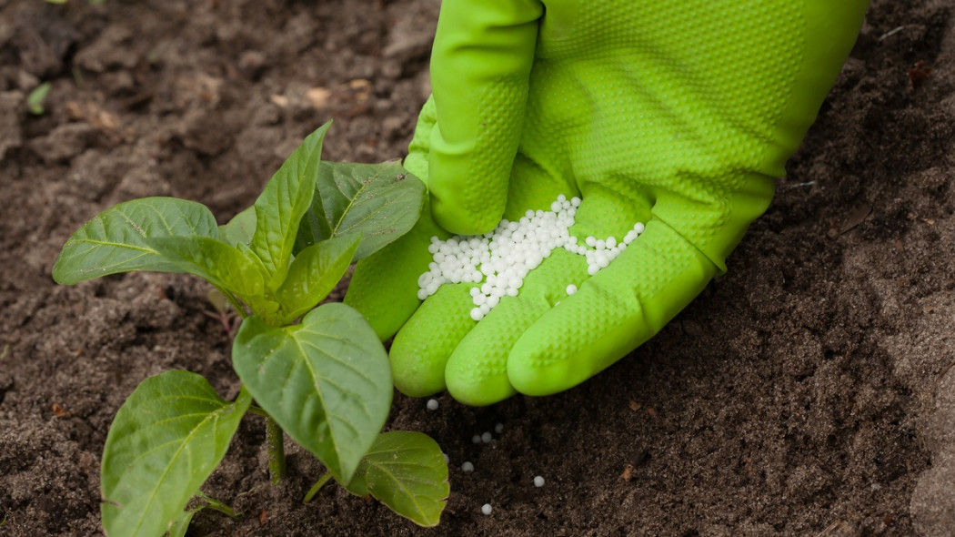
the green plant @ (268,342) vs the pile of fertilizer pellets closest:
green plant
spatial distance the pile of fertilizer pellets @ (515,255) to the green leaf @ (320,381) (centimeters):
11.4
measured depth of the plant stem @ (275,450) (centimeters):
47.3
